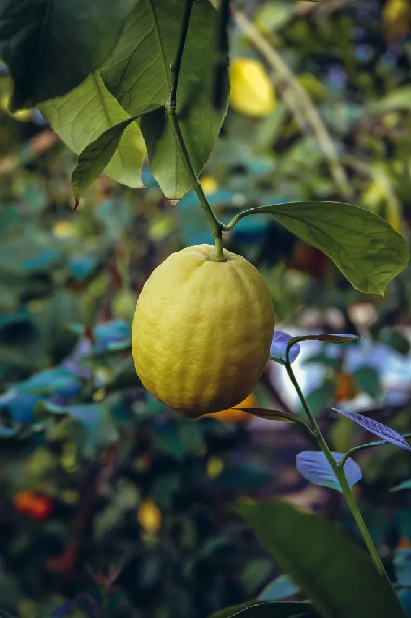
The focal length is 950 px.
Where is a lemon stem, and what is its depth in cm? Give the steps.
Location: (335, 470)
Opposite edges: (287, 346), (385, 576)
Size in pixels = sqrt((385 - 287)^2 + (576 - 346)^2) = 250 px
Actual size ≈ 12.4 cm
Depth = focal length * actual size / size in pixels = 950 * 12.4 / 250 = 47.1 cm
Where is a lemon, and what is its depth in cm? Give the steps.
Location: (202, 331)
Opposite edges: (189, 416), (213, 247)
Size in pixels = sqrt((213 - 189)^2 + (416 - 247)^2) = 171 px
Actual size ≈ 8.1 cm
Depth = focal length * actual size / size in pixels = 950 * 8.1 / 171 = 45.0 cm
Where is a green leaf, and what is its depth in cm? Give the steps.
Location: (93, 123)
Opposite edges: (66, 96), (142, 183)
Size in pixels = sqrt((142 - 66)^2 + (183 - 96)^2) = 116 px
Actual size ≈ 5.9 cm
Depth = focal length * actual size / size in pixels = 950 * 5.9 / 116 = 48.3 cm
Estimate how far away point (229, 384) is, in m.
0.451
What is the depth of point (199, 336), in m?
0.444
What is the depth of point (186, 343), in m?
0.446
